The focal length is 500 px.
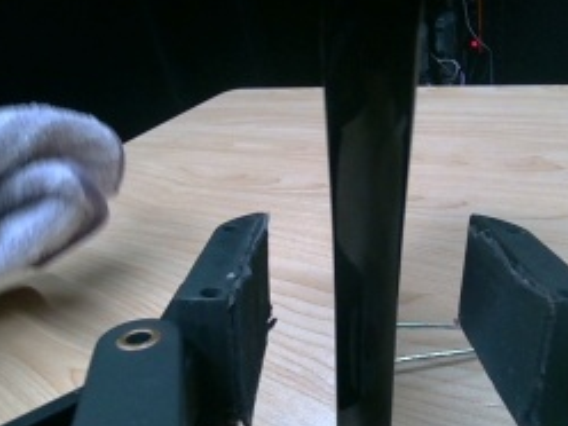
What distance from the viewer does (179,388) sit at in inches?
2.43

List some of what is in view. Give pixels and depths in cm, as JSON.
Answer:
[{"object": "tray", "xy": [369, 227], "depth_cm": 7.5}]

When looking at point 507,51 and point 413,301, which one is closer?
point 413,301

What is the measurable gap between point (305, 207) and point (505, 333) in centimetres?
29.6

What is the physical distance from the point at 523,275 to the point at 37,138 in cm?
28.9

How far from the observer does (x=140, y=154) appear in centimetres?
58.3

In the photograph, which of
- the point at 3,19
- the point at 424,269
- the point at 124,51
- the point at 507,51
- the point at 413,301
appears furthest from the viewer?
the point at 507,51

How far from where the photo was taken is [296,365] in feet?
0.788

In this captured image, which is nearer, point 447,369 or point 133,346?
point 133,346

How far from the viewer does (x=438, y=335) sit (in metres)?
0.232

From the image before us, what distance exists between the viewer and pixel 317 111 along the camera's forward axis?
569 millimetres

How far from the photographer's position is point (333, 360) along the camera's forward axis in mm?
236

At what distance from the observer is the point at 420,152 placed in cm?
41.4

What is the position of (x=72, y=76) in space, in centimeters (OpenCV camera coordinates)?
(-50.2, -32.4, 124.8)

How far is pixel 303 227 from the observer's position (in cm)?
35.2

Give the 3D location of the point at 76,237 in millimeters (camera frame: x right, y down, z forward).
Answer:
(-129, 16, 322)

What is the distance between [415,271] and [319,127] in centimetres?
27.7

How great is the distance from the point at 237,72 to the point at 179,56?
165mm
